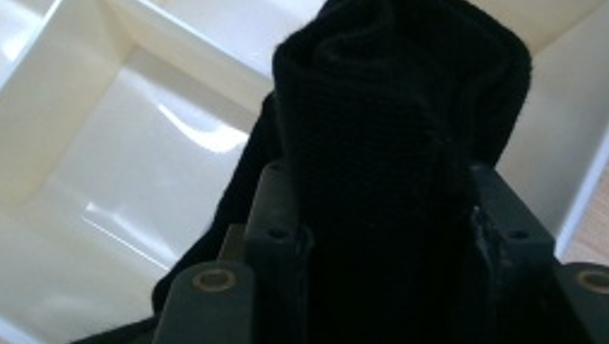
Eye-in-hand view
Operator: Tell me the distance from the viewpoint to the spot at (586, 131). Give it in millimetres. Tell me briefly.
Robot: Depth: 106 mm.
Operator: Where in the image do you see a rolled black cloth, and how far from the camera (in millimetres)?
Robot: (398, 116), 77 mm
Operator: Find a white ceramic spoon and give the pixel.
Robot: I don't see the white ceramic spoon anywhere in the frame.
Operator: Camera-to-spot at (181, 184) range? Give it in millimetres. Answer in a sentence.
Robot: That's 168 mm.
